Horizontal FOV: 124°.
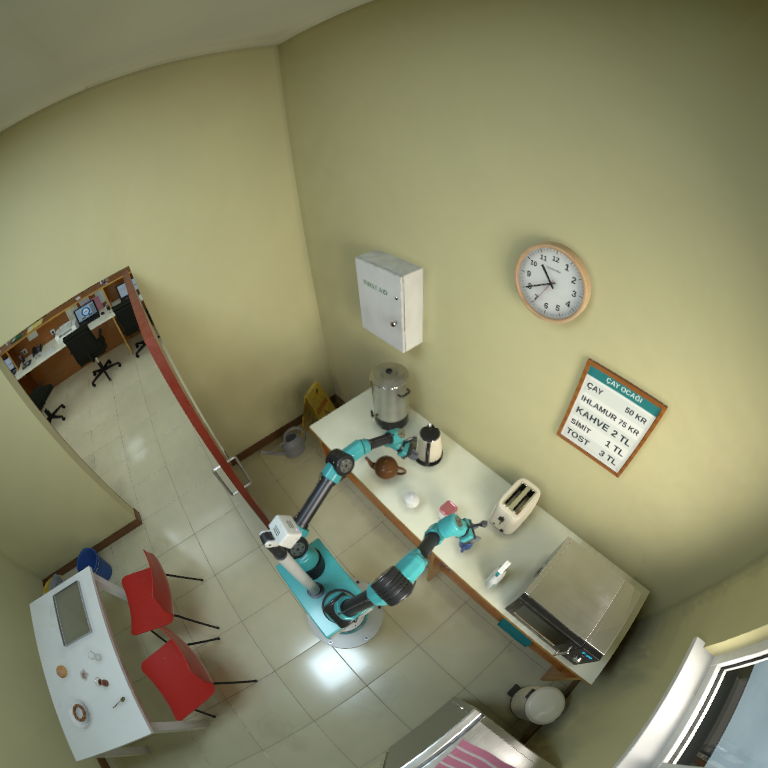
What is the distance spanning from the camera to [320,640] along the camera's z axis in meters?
1.97

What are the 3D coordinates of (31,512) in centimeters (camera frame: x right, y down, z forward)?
(-285.9, 104.2, 171.4)

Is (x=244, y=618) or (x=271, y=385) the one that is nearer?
(x=244, y=618)

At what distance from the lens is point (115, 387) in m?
4.05

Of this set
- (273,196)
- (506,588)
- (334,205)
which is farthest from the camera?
(273,196)

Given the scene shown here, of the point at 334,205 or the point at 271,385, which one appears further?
the point at 271,385

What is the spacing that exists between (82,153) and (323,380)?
2.76 meters

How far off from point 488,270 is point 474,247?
4.41 inches

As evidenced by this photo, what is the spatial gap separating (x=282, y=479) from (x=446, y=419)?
1.63 meters

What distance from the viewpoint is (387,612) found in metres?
2.12

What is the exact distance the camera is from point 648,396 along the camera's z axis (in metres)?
1.01

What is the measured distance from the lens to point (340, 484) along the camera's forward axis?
292.1cm

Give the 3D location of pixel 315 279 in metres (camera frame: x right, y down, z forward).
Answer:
(-0.534, -0.814, 2.648)

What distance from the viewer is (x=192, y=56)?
3.871ft

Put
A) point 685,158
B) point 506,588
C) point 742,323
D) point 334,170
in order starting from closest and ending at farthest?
point 685,158, point 742,323, point 506,588, point 334,170

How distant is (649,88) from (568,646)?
6.623 ft

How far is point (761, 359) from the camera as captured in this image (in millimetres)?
618

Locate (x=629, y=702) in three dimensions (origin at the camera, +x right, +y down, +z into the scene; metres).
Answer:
(1.116, 1.447, 0.853)

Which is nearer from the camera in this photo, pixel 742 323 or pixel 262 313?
pixel 742 323

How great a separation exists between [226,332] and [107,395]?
3185 mm

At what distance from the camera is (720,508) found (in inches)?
34.73

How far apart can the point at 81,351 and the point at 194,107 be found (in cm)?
393.7

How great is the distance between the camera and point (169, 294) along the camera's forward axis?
6.448 feet
